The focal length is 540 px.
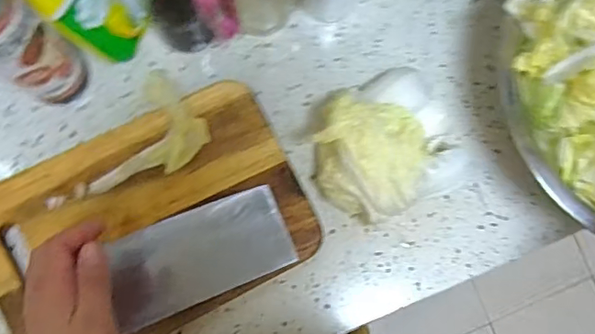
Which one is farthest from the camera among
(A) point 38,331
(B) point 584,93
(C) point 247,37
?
(C) point 247,37

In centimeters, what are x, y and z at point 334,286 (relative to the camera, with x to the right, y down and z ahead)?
(3.9, 12.4, 55.0)

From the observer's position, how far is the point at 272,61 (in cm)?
58.7

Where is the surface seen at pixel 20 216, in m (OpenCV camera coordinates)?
(-0.262, 0.048, 0.539)

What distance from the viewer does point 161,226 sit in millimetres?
528

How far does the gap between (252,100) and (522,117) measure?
264mm

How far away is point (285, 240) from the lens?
21.11 inches

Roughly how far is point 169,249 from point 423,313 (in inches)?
38.90

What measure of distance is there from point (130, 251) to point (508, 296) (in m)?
1.086

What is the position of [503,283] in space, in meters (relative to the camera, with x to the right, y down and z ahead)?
(0.525, 0.296, 1.324)

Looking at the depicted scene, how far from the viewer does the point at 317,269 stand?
55.2 centimetres

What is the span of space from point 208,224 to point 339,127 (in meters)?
0.163

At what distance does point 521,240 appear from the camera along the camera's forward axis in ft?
1.831

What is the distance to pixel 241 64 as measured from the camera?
58.4 cm

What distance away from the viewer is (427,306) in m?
1.356

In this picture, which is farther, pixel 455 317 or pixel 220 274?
pixel 455 317

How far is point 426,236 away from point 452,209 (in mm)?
40

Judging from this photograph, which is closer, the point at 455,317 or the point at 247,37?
the point at 247,37

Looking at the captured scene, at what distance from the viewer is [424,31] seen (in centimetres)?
60.0

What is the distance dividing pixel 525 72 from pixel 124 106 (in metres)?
0.393

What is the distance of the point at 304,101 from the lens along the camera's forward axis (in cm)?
58.3

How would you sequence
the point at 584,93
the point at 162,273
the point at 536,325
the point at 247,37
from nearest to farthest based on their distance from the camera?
1. the point at 584,93
2. the point at 162,273
3. the point at 247,37
4. the point at 536,325
